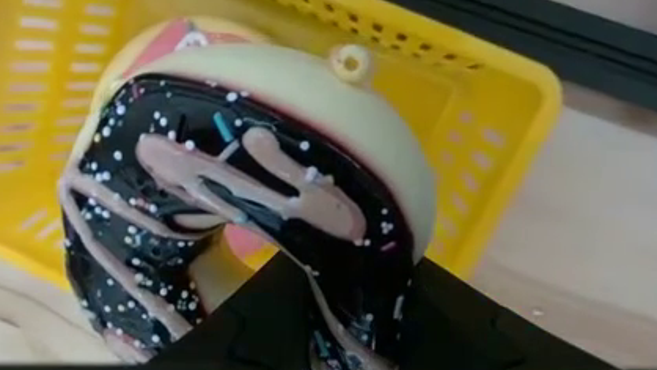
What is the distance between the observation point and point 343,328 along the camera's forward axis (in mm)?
90

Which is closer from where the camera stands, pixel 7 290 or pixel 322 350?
pixel 322 350

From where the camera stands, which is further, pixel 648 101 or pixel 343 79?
pixel 648 101

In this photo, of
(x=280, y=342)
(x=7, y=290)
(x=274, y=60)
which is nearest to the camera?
(x=280, y=342)

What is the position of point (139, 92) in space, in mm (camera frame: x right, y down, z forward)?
(-32, -16, 84)

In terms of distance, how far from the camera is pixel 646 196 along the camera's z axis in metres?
0.19

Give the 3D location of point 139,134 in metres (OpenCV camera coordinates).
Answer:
(-0.033, -0.009, 0.086)

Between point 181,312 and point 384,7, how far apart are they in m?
0.08

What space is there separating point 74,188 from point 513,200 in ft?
0.50

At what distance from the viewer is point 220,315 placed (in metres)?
0.07

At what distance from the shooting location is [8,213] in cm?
16.1

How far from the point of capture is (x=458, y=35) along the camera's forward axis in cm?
11.9

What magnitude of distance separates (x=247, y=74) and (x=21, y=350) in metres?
0.23

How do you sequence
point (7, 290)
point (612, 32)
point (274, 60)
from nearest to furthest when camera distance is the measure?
point (274, 60) → point (612, 32) → point (7, 290)

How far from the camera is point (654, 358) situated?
203mm

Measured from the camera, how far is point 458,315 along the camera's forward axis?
7.3 centimetres

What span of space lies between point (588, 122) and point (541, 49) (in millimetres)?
40

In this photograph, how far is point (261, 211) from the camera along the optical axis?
0.278 feet

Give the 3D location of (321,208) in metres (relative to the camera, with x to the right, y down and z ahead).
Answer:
(-0.001, 0.004, 0.082)

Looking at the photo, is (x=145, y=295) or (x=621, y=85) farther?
(x=621, y=85)

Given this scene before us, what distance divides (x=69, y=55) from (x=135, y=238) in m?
0.10

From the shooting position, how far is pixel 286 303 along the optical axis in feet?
0.25

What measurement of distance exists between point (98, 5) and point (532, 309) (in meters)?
0.20
